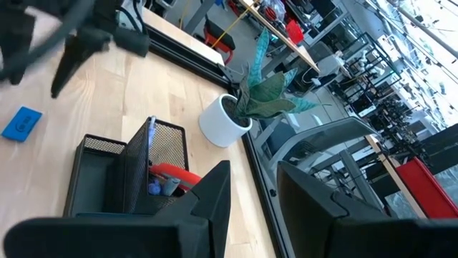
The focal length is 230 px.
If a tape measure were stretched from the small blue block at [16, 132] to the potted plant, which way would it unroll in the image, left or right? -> right
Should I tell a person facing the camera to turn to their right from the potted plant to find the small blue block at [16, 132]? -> yes
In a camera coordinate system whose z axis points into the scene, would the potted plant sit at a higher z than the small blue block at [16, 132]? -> yes
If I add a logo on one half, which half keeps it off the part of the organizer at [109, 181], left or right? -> right
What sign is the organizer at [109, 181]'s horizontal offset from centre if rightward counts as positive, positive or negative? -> negative
